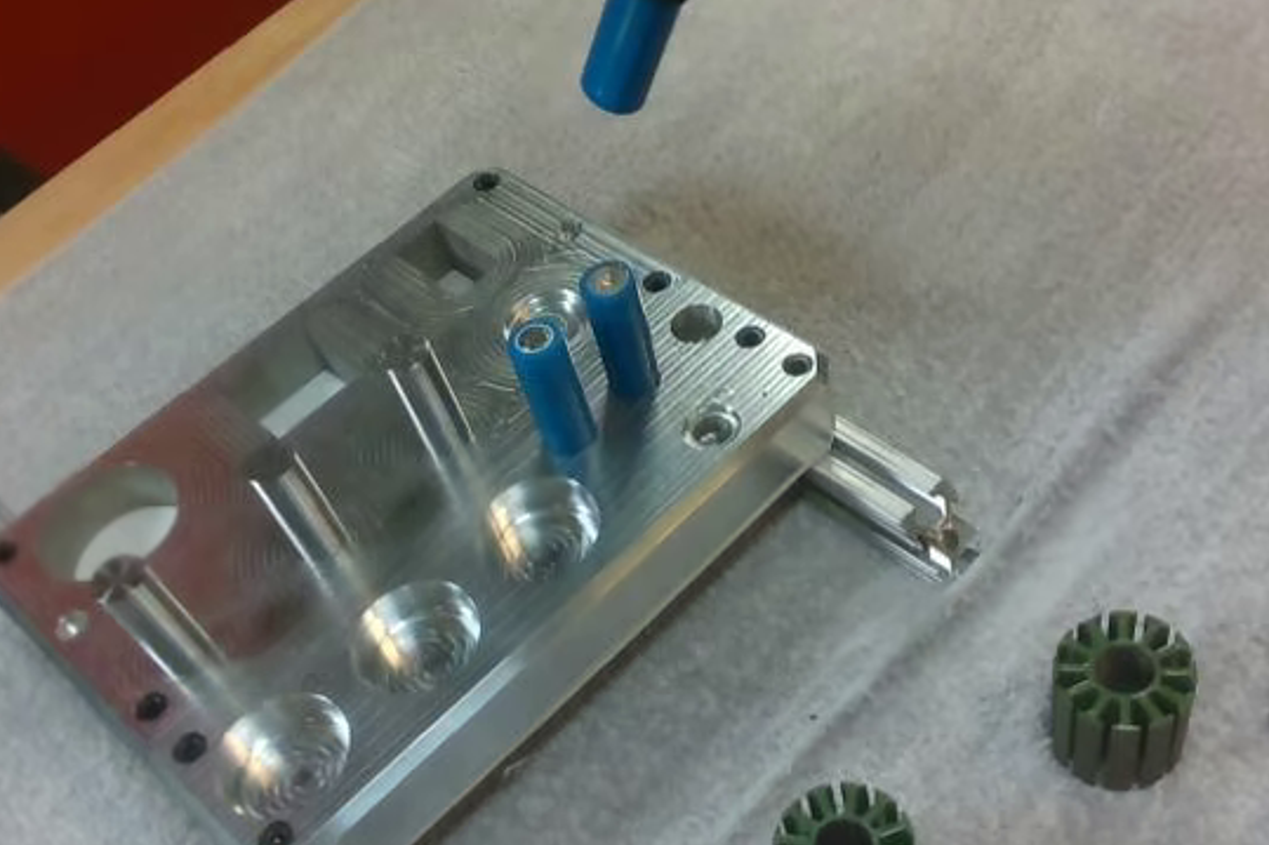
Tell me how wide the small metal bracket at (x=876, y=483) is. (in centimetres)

Close to 2.8 cm.

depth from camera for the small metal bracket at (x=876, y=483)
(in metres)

The depth is 0.487 m.

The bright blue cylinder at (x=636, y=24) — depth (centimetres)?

The camera is 34.1 cm from the bright blue cylinder at (x=636, y=24).

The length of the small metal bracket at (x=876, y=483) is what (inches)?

Looks like 2.5 in.

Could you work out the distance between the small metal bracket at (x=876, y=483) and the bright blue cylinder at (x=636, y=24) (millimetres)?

Roughly 192 mm.

